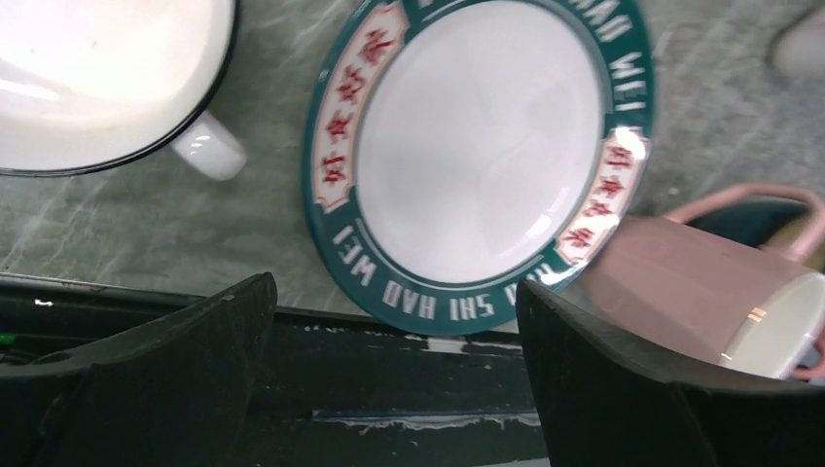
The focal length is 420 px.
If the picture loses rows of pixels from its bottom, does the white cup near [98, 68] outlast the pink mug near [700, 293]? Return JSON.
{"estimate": "yes"}
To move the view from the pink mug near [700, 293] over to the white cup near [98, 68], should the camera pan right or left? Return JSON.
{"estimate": "left"}
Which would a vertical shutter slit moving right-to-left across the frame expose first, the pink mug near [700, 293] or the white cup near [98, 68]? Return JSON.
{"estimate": "the pink mug"}
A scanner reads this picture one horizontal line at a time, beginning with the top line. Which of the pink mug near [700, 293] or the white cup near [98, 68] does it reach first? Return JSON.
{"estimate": "the white cup"}
